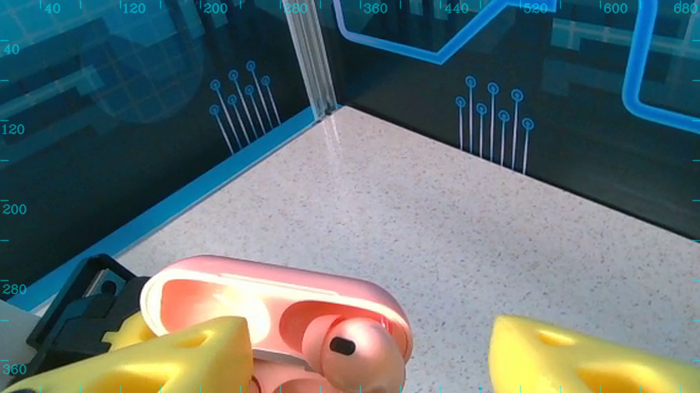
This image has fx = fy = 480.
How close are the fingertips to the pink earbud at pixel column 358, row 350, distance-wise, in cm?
Approx. 0.9 cm.
